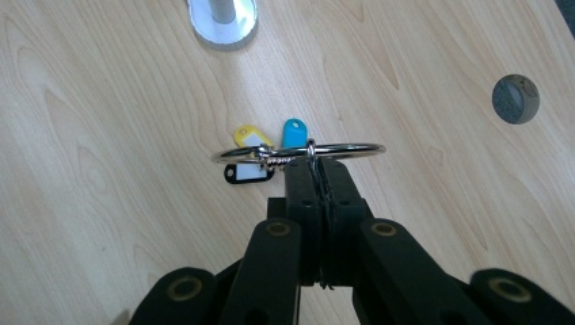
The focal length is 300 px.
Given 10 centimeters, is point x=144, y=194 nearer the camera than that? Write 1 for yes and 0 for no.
0
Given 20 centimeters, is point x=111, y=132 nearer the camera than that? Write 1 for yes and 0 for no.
0
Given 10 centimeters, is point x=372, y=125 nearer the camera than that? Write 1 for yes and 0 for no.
0
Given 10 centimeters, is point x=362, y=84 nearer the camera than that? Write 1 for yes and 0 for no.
0
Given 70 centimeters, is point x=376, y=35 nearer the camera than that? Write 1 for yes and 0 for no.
1
